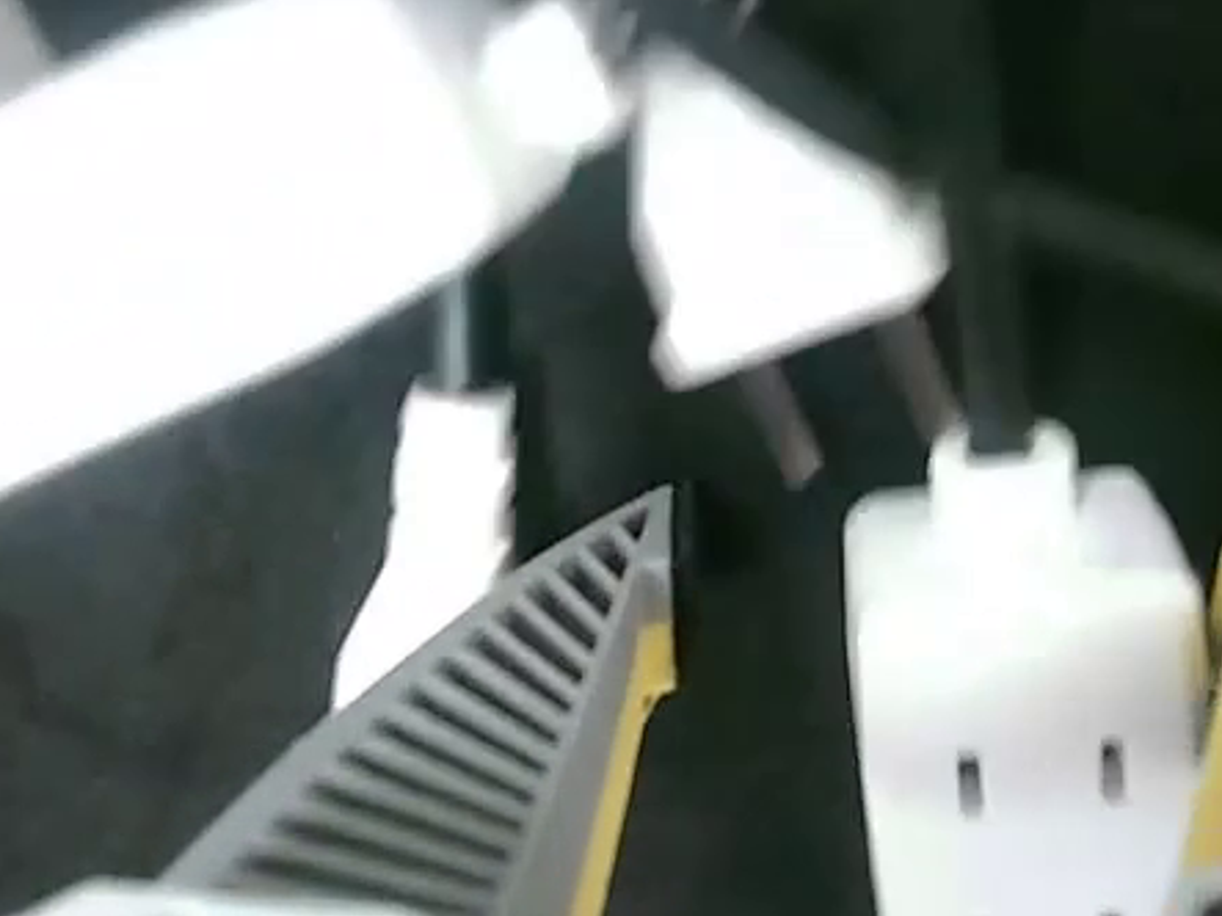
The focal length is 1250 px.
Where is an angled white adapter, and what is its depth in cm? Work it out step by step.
Position in the image: (1022, 608)
Endpoints: (856, 724), (1200, 700)
Size in pixels = √((1200 − 856)² + (724 − 700)²) = 345 px
True size ≈ 2.8 cm
Distance from the camera = focal length × true size / size in pixels = 1250 × 2.8 / 345 = 10.1 cm
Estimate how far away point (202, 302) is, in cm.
8.0
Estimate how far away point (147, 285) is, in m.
0.080
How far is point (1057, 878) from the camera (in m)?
0.110
